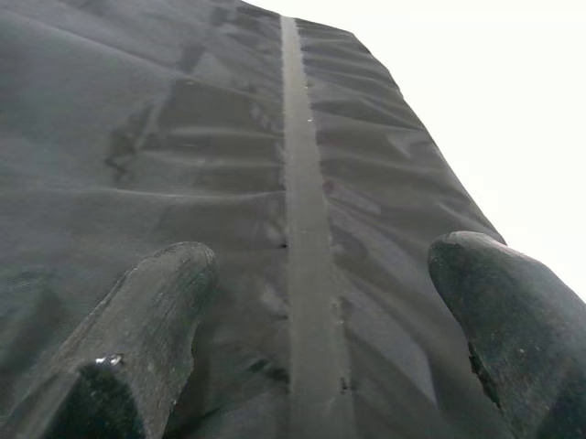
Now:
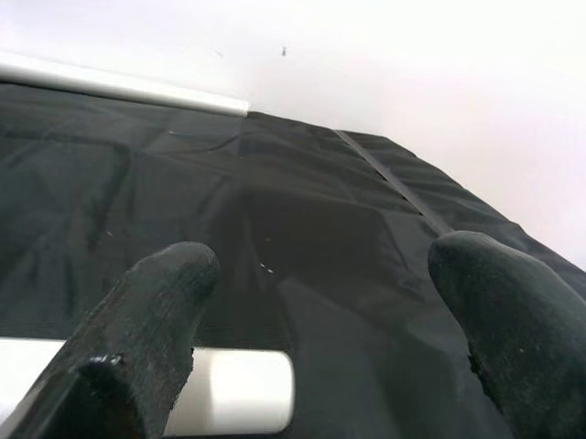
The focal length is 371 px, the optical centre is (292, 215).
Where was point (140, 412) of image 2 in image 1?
on the gripper
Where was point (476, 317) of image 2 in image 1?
on the gripper
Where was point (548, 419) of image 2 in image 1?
on the gripper
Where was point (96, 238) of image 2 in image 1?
out of view
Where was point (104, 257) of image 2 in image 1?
out of view
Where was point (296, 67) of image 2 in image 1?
out of view
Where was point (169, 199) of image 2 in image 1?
out of view
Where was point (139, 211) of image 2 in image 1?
out of view
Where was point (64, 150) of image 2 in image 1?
out of view
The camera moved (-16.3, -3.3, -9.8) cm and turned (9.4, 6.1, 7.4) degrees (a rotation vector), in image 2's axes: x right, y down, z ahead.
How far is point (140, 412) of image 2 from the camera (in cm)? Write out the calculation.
Match in image 1: it moves with the camera, so can't triangulate
Depth ~ 6.0 cm
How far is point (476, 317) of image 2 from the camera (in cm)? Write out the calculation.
Match in image 1: it moves with the camera, so can't triangulate
Depth ~ 7.8 cm
